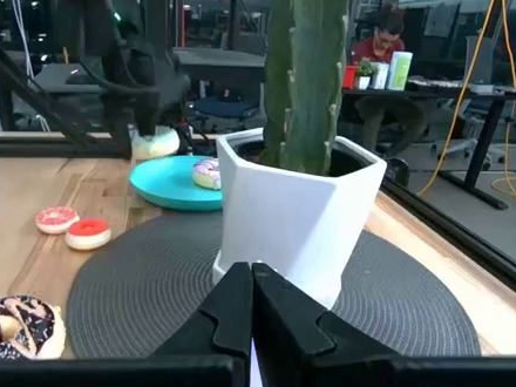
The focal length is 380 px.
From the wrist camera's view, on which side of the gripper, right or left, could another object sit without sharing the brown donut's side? right
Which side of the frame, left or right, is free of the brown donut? right
